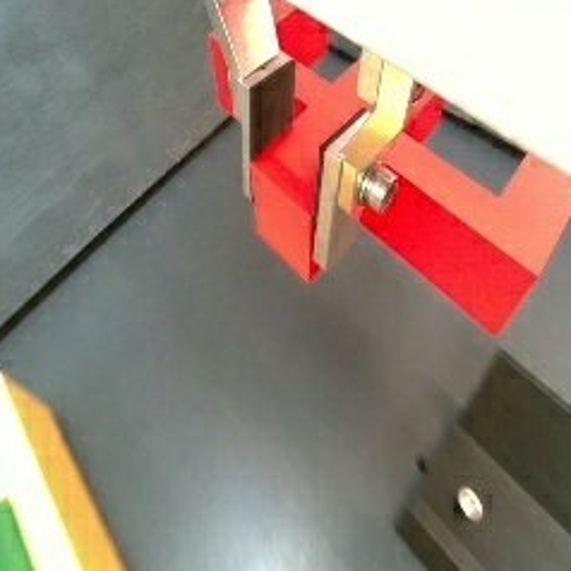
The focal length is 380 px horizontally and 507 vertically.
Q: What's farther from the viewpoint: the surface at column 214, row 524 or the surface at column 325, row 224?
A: The surface at column 214, row 524.
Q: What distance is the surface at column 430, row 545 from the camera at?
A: 17.1 centimetres.
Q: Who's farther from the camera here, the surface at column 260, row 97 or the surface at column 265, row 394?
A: The surface at column 265, row 394.
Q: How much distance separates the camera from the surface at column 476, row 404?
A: 21.0 centimetres.
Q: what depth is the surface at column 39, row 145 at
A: 28.9 centimetres.
